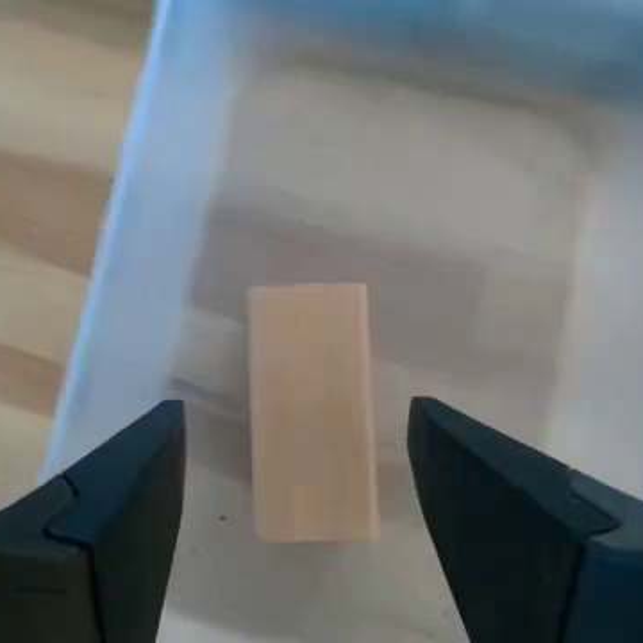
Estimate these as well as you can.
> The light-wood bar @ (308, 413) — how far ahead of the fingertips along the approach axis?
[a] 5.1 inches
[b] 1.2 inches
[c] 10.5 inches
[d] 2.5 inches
b
